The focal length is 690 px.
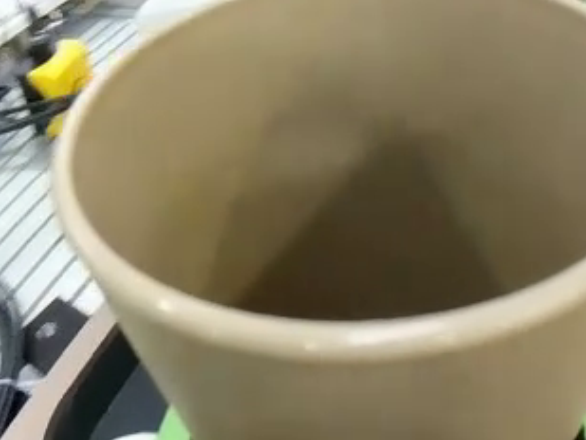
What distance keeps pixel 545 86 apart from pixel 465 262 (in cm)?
4.7

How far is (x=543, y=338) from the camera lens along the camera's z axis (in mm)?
59

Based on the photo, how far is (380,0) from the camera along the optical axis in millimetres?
112

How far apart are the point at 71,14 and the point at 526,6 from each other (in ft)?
3.209

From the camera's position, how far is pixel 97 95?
0.300 ft

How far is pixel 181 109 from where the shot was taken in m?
0.108

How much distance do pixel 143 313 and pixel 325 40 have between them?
69 mm

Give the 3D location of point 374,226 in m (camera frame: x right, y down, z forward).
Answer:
(0.017, 0.001, 0.140)

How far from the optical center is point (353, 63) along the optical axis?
119mm

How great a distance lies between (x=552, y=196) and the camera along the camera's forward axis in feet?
0.362

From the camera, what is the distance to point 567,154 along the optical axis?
0.104 metres

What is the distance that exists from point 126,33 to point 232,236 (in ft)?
2.737

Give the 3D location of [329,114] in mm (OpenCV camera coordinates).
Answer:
(7, -19, 125)

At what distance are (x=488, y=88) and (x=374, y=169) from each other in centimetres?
2.9

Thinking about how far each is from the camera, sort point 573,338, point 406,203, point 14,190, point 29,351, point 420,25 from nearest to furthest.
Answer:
point 573,338 → point 420,25 → point 406,203 → point 29,351 → point 14,190

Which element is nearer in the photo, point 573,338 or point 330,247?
point 573,338

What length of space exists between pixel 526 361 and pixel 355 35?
0.237 ft

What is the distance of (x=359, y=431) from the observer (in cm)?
6.7

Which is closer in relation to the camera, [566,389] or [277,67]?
[566,389]

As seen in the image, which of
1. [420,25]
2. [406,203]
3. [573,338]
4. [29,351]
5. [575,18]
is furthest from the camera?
[29,351]

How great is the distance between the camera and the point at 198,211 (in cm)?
11.9

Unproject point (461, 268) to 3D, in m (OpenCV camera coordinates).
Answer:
(0.035, 0.010, 0.139)

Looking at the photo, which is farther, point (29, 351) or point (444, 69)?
point (29, 351)
